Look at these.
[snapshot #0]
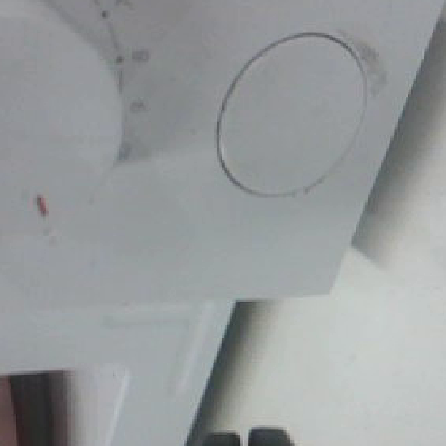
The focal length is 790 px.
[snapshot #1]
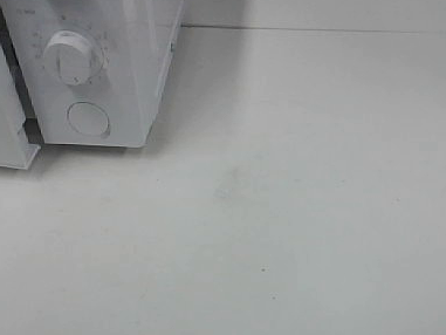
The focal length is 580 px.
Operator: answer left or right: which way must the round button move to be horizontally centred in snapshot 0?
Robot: Left.
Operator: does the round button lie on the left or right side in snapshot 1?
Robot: Left.
